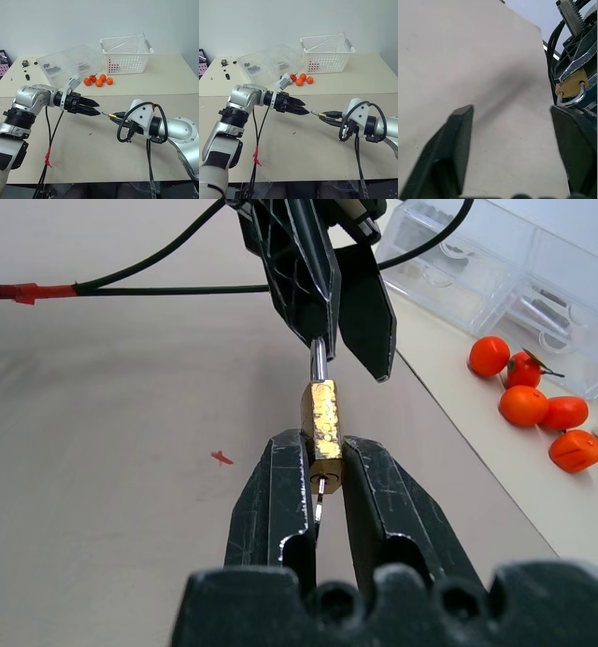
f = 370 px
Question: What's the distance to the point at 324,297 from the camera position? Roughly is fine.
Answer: 0.13 meters

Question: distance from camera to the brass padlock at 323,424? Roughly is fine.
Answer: 0.09 meters

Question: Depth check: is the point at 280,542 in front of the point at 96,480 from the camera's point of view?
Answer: Yes

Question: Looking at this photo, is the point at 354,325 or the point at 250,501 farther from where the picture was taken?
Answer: The point at 354,325

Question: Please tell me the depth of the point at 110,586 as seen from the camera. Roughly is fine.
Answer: 0.18 meters

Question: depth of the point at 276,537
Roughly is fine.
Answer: 0.06 meters

